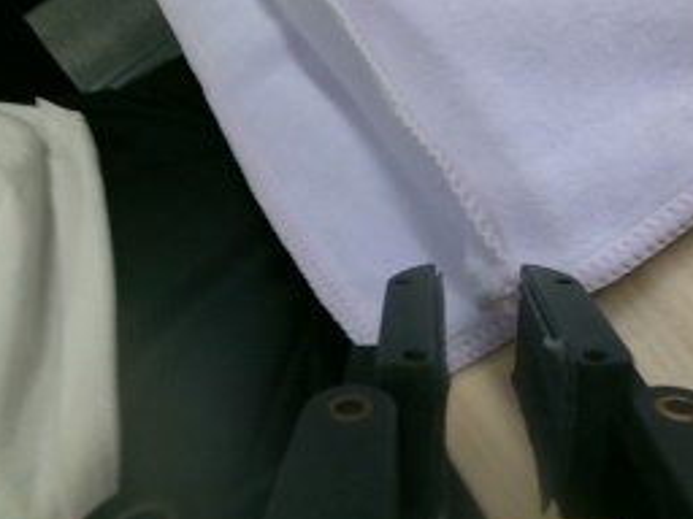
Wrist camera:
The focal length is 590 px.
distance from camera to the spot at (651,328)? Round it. approx. 0.12m
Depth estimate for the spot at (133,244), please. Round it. approx. 0.26m
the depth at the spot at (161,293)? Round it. approx. 0.24m
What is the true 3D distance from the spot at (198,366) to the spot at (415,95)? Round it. approx. 0.13m
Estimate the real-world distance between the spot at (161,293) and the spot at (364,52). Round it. approx. 0.13m
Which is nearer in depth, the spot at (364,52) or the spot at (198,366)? the spot at (364,52)
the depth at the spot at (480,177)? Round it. approx. 0.15m
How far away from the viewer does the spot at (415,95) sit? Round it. approx. 0.17m
